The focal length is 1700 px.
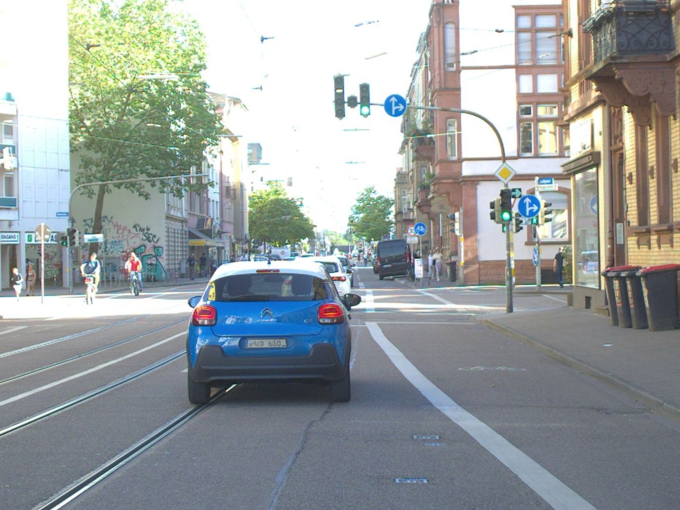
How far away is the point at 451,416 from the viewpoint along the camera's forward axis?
1651cm

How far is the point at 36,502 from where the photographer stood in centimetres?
1091

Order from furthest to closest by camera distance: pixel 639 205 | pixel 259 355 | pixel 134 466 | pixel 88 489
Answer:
pixel 639 205
pixel 259 355
pixel 134 466
pixel 88 489

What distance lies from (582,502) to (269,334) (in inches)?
259

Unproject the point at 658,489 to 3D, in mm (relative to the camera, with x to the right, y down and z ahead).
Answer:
(2103, 1541, 11253)

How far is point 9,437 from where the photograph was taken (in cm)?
1498

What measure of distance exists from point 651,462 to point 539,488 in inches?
71.0

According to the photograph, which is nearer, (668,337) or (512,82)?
(668,337)

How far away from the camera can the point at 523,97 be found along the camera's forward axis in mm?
75985

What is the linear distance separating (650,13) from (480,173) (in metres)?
47.1

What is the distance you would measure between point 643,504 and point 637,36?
19440mm

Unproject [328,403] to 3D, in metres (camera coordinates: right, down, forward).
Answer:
(-0.12, 1.55, 17.85)

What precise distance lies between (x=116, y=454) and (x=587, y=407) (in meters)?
5.89

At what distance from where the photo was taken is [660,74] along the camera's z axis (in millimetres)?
29056

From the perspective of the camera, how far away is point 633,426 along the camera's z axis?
620 inches

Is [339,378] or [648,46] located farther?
[648,46]

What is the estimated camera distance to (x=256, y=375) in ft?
55.0

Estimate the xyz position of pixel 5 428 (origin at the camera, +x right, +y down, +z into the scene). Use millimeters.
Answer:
(-3083, 1585, 15674)

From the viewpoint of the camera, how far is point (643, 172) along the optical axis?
34.3 m

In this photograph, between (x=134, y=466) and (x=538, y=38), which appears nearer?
(x=134, y=466)

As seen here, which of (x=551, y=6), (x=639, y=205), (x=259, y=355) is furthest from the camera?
(x=551, y=6)

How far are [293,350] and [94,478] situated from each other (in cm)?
492

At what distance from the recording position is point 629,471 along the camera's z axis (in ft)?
40.3
